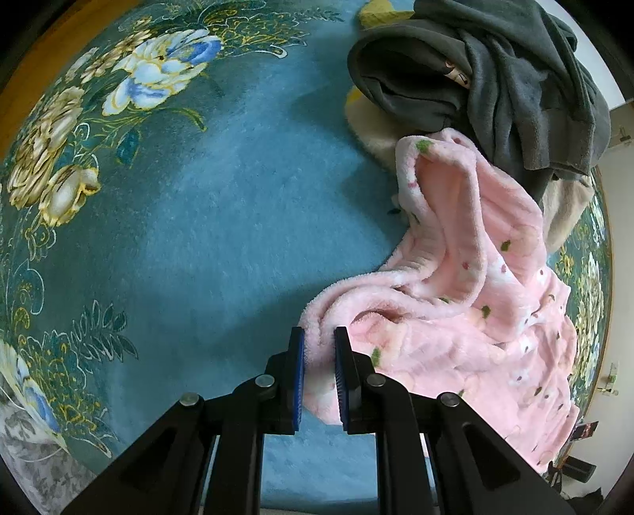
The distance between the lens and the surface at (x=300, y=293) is 9in.
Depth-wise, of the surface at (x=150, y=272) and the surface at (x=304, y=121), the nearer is the surface at (x=150, y=272).
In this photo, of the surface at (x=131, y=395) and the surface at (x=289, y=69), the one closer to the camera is the surface at (x=131, y=395).
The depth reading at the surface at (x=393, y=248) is 10in.
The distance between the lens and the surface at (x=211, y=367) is 8in.
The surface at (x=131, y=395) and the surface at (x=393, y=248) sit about 13in from each other.
